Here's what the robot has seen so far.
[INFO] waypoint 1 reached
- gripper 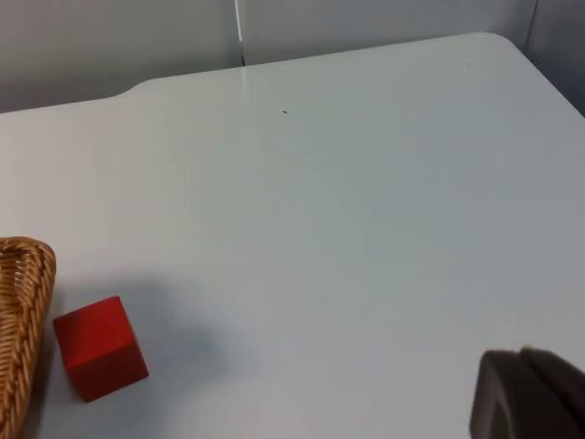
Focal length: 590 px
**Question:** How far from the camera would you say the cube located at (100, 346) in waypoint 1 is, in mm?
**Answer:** 418 mm

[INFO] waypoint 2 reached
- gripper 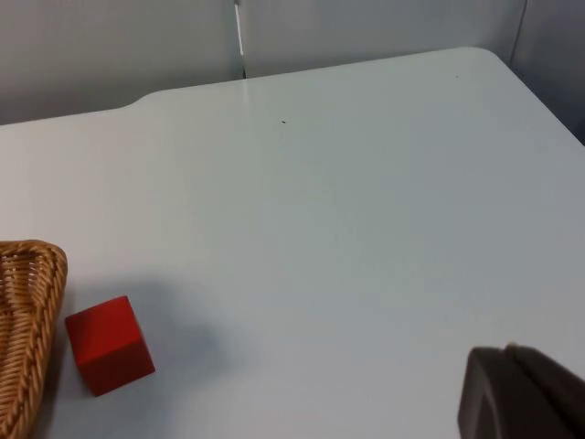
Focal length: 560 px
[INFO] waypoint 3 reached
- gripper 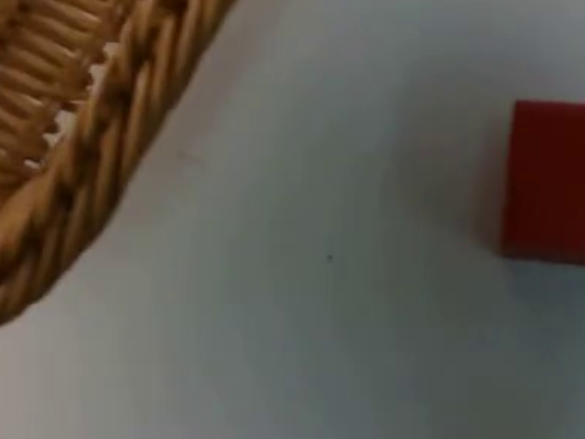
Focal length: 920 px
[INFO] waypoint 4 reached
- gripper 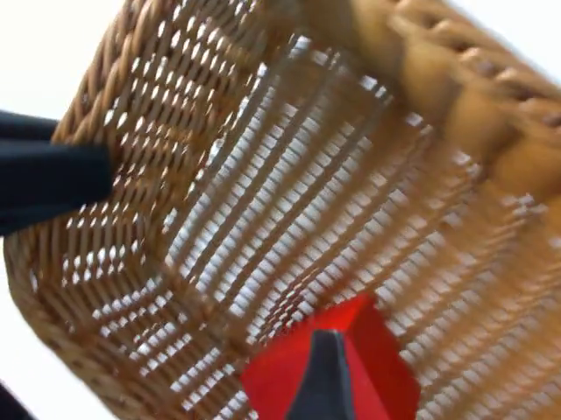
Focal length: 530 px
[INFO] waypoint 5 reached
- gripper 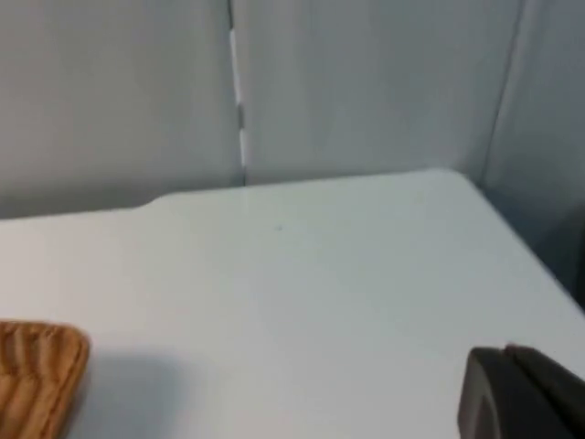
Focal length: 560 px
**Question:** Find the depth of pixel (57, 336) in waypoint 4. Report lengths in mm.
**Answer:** 245 mm

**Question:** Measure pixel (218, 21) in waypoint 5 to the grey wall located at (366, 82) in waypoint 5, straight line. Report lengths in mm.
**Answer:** 233 mm

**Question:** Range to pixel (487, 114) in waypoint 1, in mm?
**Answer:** 687 mm

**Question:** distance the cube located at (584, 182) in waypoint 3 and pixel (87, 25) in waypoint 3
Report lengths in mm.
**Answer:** 190 mm

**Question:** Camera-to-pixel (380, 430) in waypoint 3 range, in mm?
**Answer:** 344 mm

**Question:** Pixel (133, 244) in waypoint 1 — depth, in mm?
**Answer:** 560 mm

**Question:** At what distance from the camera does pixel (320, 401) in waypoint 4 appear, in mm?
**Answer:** 86 mm

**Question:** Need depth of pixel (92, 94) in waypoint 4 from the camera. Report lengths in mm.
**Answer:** 204 mm

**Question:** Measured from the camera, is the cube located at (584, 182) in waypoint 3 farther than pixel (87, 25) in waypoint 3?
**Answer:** no

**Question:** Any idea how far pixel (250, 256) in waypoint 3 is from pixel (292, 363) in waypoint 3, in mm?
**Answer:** 46 mm

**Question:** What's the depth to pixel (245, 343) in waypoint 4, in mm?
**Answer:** 304 mm

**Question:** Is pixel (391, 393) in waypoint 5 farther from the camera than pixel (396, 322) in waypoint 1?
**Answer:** yes

